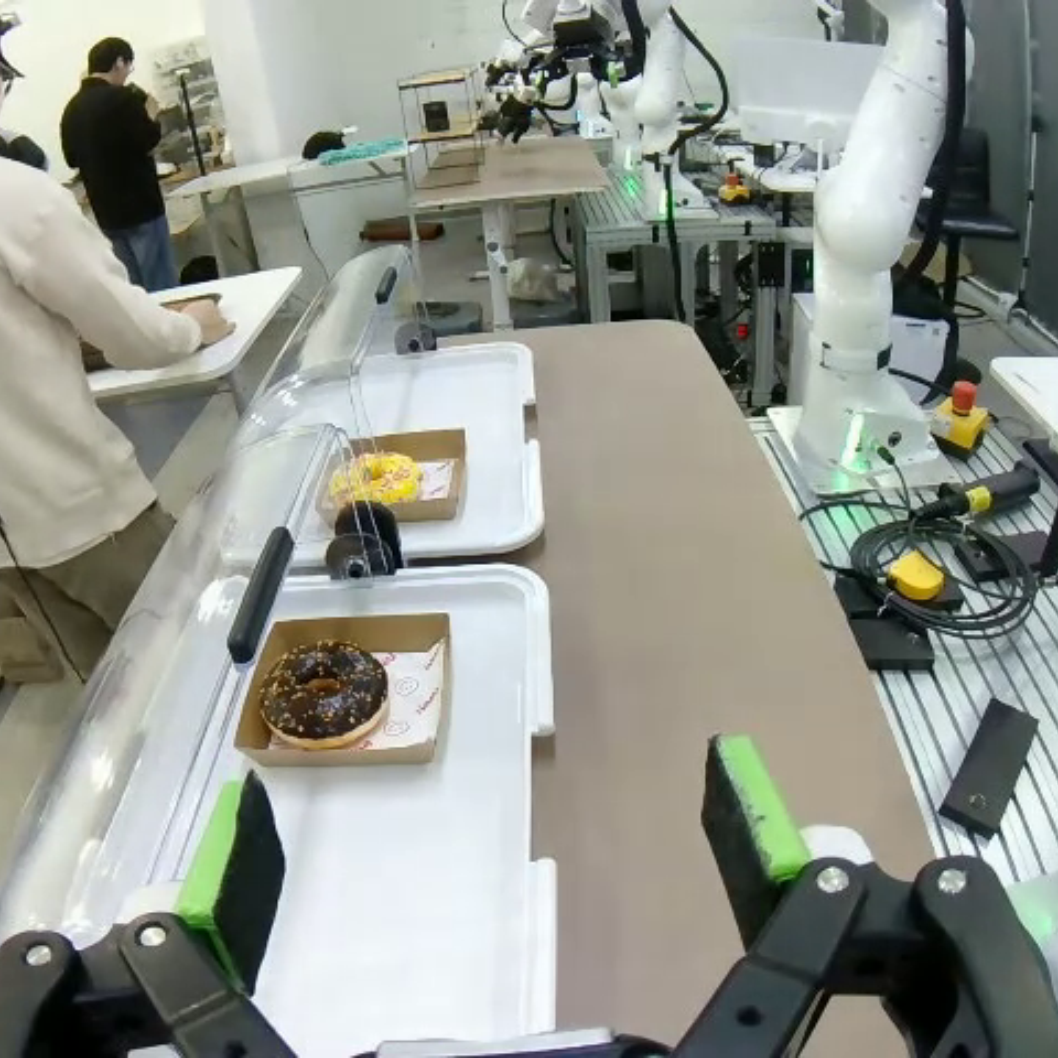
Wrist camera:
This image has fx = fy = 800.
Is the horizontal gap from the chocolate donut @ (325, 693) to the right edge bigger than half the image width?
Yes.
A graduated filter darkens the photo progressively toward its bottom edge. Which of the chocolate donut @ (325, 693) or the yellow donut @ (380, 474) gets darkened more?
The chocolate donut.
